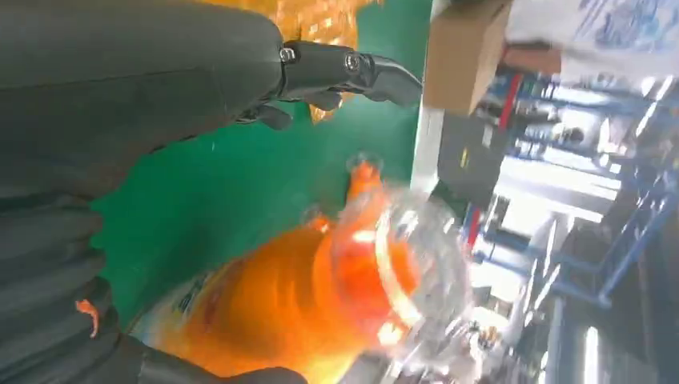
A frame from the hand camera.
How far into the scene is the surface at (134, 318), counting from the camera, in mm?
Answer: Somewhere near 313 mm.
